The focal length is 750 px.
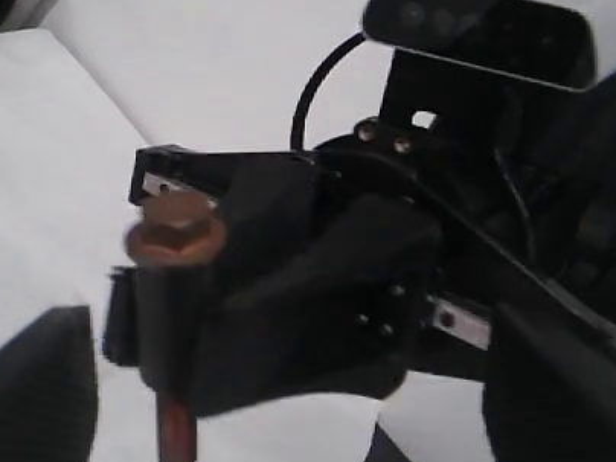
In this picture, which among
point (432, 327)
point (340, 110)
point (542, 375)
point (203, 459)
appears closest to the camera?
point (542, 375)

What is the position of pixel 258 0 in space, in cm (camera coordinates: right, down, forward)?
(-5.6, -26.0, 82.9)

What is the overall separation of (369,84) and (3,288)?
0.43 m

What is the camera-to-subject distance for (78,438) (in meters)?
0.11

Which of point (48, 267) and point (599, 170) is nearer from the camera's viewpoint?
point (599, 170)

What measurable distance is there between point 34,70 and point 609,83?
2.483ft

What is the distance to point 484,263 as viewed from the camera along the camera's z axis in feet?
0.65

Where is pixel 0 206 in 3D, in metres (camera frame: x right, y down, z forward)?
(-0.257, -0.020, 0.625)

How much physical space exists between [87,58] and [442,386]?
57.5cm

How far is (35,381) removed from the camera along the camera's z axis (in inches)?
3.73

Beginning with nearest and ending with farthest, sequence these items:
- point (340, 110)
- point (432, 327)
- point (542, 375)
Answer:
point (542, 375)
point (432, 327)
point (340, 110)

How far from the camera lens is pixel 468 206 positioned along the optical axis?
0.20 m

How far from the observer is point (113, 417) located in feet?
1.85

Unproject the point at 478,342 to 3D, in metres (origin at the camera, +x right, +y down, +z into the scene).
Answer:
(0.042, 0.027, 0.192)

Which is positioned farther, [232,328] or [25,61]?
[25,61]

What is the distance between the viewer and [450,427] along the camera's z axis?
0.86m

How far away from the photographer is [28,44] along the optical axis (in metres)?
0.86

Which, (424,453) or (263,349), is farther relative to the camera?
(424,453)

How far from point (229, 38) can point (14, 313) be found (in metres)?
0.43

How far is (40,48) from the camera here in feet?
2.88

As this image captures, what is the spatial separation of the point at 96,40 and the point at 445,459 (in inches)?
25.19

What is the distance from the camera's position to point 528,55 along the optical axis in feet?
0.66

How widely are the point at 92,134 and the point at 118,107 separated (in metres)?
0.10
